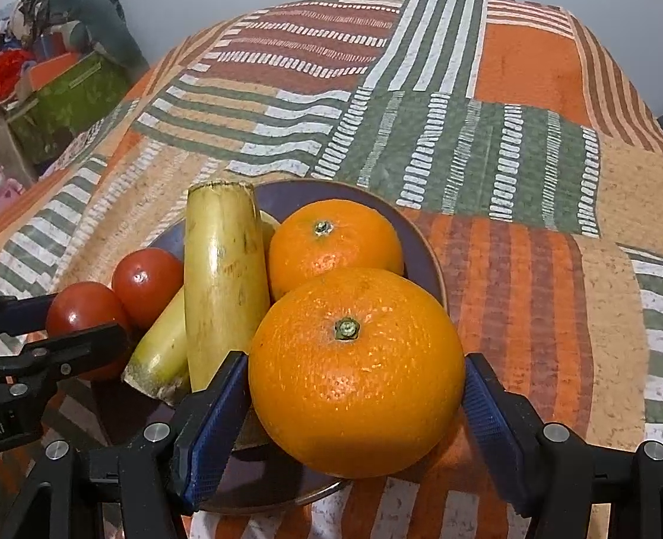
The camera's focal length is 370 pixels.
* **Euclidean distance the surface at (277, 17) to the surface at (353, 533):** 50.1 cm
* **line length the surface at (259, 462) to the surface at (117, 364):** 8.3 cm
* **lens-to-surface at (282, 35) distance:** 35.9 cm
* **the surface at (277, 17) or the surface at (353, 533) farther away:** The surface at (277, 17)
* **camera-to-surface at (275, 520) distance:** 11.5 cm
